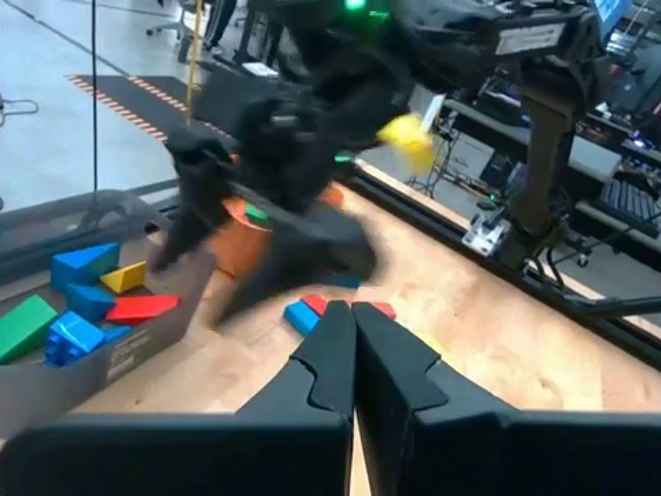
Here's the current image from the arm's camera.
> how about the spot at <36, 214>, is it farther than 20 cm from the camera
Yes.
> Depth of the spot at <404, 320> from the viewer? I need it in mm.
555 mm.
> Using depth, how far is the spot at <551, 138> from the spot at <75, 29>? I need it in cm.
418.8 cm.
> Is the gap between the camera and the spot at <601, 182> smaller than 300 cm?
Yes.
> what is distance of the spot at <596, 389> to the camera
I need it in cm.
58.5 cm.
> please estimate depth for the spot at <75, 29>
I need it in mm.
3564 mm.
